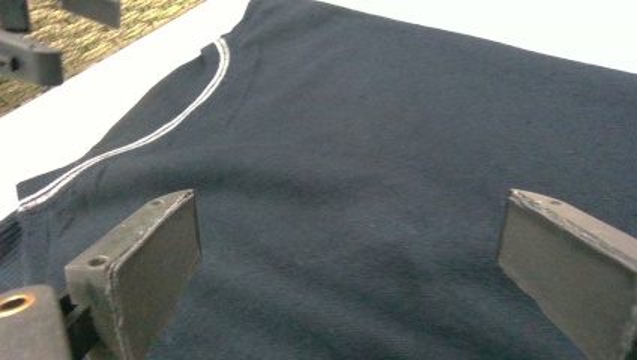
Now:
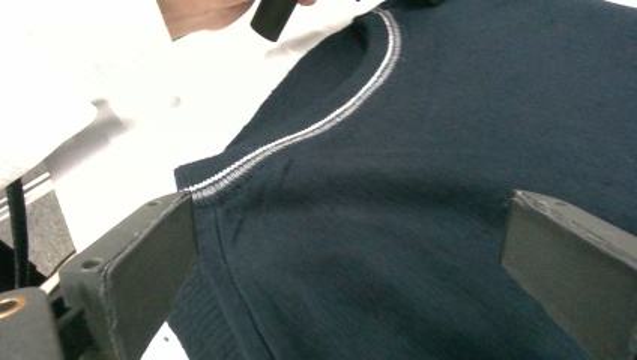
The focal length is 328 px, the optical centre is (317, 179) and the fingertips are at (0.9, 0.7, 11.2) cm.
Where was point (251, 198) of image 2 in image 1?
[77, 201]
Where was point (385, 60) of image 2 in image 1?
[212, 81]
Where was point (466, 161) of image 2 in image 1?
[250, 152]
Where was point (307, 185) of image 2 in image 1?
[118, 185]
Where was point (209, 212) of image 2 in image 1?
[43, 215]
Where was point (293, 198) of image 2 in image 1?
[110, 197]
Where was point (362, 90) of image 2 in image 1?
[188, 108]
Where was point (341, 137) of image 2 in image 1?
[161, 146]
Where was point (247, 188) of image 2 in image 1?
[72, 193]
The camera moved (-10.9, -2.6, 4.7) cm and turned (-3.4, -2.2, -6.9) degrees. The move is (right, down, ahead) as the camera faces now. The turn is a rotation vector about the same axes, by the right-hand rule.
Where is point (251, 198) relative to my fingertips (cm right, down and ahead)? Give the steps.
Match in image 1: (77, 201)
Lens distortion: small
Without the rotation = (77, 201) rotated by (3.4, 2.2, 6.9) degrees = (96, 154)
Parallax in x = 96 - 251 = -155 px
Pixels from centre = 96 - 317 = -221 px
Depth = (focal length * move right - pixels from centre * move ahead) / parallax = (328 * (-10.9) - (-221) * 4.7) / (-155) = (-3575.2 - (-1038.7)) / (-155) = -2536.5 / (-155) = 16.4 cm
Right of the camera = (x - centre x) * depth / focal length = (251 - 317) * 16.4 / 328 = -3.3 cm
Down from the camera = (y - centre y) * depth / focal length = (198 - 179) * 16.4 / 328 = 0.9 cm
From the fingertips = (right, down, depth) - fingertips = (-3.3, 0.9, 16.4) - (0.9, 0.7, 11.2) = (-4.2, 0.2, 5.2) cm
If I closed now, would that point be between the fingertips? no
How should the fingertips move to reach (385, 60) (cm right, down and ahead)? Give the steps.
Match in image 1: (212, 81)
Lens distortion: small
Without the rotation = (212, 81) rotated by (3.4, 2.2, 6.9) degrees = (237, 49)
Parallax in x = 237 - 385 = -148 px
Pixels from centre = 237 - 317 = -80 px
Depth = (focal length * move right - pixels from centre * move ahead) / parallax = (328 * (-10.9) - (-80) * 4.7) / (-148) = (-3575.2 - (-376)) / (-148) = -3199.2 / (-148) = 21.6 cm
Right of the camera = (x - centre x) * depth / focal length = (385 - 317) * 21.6 / 328 = 4.5 cm
Down from the camera = (y - centre y) * depth / focal length = (60 - 179) * 21.6 / 328 = -7.8 cm
From the fingertips = (right, down, depth) - fingertips = (4.5, -7.8, 21.6) - (0.9, 0.7, 11.2) = (3.6, -8.5, 10.4) cm
If I closed now, would that point be between the fingertips? no
